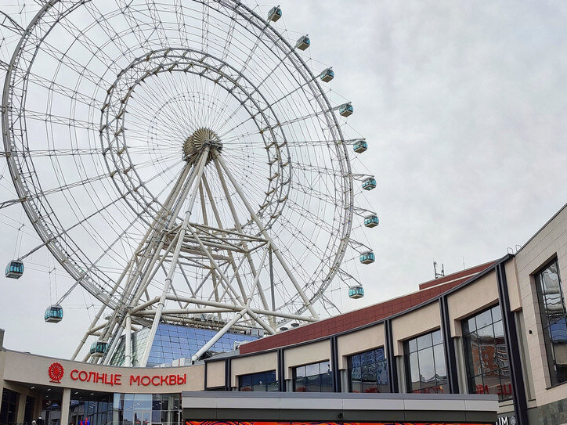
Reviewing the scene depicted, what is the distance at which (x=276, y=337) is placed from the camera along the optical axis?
5320 cm

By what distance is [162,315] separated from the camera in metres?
57.1

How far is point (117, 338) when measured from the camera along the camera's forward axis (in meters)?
57.4

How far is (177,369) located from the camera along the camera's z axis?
2085 inches

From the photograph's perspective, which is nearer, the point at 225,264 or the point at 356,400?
the point at 356,400

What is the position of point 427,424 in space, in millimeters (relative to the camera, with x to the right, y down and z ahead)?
(4258, 6293, 19908)

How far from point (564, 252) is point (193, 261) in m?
40.9

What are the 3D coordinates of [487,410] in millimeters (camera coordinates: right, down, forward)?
(6048, 5912, 20175)

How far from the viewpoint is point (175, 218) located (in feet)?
191

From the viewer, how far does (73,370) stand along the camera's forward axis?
49.8 metres

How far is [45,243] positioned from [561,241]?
116 ft

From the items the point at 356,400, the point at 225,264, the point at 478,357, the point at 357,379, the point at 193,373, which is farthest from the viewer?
the point at 225,264

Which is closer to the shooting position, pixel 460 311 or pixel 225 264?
pixel 460 311

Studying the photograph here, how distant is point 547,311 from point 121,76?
3540cm

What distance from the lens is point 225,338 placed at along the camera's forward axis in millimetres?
65029

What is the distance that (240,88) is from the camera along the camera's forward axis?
58.2 m

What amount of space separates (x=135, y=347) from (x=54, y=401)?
911 centimetres

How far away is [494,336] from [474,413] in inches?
539

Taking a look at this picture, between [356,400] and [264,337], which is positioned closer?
[356,400]

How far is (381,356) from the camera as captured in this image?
43.1 metres

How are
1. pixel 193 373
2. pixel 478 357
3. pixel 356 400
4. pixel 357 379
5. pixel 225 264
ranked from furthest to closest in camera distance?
pixel 225 264 → pixel 193 373 → pixel 357 379 → pixel 478 357 → pixel 356 400

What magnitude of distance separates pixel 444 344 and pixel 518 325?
5.68 metres

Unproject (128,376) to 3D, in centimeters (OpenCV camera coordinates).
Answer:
(-1240, 1312, 5230)
